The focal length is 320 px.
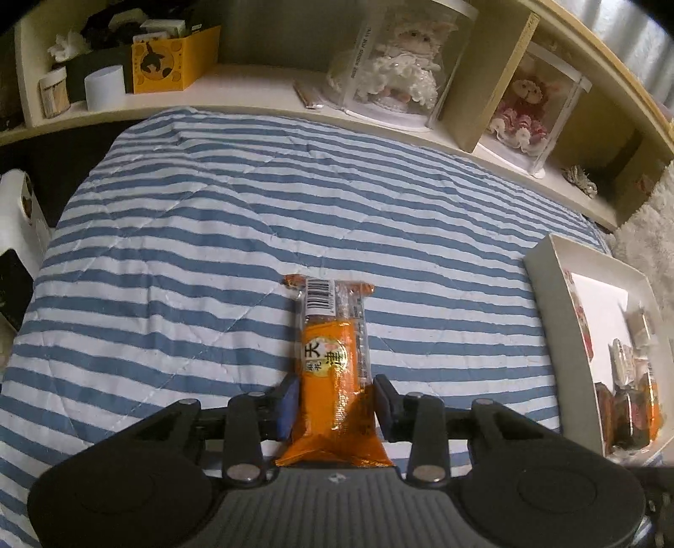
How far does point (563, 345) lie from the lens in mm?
253

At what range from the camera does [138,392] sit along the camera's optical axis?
14.7cm

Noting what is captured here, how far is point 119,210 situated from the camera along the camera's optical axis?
8.19 inches

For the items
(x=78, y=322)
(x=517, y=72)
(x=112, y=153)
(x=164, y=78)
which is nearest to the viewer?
(x=78, y=322)

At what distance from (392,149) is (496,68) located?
0.663ft

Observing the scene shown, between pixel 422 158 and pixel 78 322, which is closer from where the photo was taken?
pixel 78 322

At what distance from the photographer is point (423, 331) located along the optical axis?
9.27 inches

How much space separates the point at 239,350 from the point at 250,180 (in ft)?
0.524

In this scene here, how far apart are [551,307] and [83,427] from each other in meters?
0.404

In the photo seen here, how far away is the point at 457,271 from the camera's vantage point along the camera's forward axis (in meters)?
0.276

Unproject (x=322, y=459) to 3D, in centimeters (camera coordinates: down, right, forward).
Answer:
(6.5, -0.6, 12.2)

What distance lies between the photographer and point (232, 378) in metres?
0.173

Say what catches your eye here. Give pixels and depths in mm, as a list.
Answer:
- blue-and-white striped quilt (211, 236): 214 mm
- orange plastic-wrapped snack bar (335, 371): 144 mm

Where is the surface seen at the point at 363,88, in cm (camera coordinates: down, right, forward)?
(-29.5, 3.7, 35.0)

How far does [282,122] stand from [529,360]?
373 millimetres

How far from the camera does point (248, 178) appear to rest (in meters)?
0.260

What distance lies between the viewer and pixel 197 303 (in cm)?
18.8

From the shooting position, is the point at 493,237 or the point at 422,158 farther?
the point at 422,158
